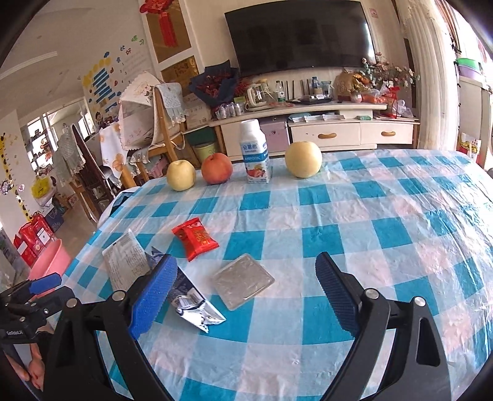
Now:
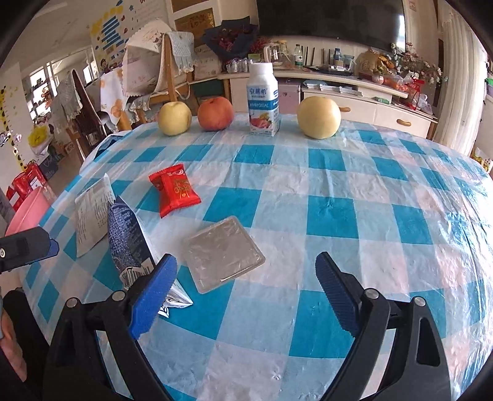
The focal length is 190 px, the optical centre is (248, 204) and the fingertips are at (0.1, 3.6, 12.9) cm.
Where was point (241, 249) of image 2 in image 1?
[256, 275]
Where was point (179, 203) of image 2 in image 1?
[202, 249]
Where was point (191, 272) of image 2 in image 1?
[221, 297]
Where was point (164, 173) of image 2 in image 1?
[184, 226]
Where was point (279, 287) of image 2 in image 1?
[287, 298]
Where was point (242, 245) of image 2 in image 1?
[256, 272]
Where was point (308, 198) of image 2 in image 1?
[301, 230]
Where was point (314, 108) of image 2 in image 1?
[298, 153]
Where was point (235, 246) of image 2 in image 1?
[251, 274]
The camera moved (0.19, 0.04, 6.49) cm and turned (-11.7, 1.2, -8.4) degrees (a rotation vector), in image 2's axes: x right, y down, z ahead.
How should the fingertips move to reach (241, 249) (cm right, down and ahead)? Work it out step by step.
In image 1: (256, 275)
Lens distortion: too large to triangulate
Depth ≈ 16.6 cm
Right of the camera = (x − centre x) × depth ÷ focal length = (241 − 248) × 16.6 ÷ 190 = -0.6 cm
Down from the camera = (y − centre y) × depth ÷ focal length = (249 − 204) × 16.6 ÷ 190 = 3.9 cm
Offset = (right, down, depth) − fingertips = (-0.6, 3.9, 16.6) − (0.1, 3.6, 12.9) = (-0.7, 0.3, 3.7) cm
Between the fingers? no
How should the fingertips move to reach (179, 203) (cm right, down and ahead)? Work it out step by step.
In image 1: (202, 249)
Lens distortion: small
With the camera's turn undone = (202, 249) rotated by (11.7, -1.2, 8.4) degrees = (196, 202)
Shift in x = 196 − 179 = 17 px
Pixels from centre = 196 − 248 = -52 px
Depth = (focal length × move right − pixels from centre × move ahead) ÷ shift = (190 × 0.19 − (-52) × 6.49) ÷ 17 = (36.1 − (-337.48)) ÷ 17 = 373.58 ÷ 17 = 22.0 cm
Right of the camera ≈ -8.3 cm
Down from the camera ≈ -0.1 cm
Offset = (right, down, depth) − fingertips = (-8.3, -0.1, 22.0) − (0.1, 3.6, 12.9) = (-8.4, -3.7, 9.1) cm
Between the fingers? no
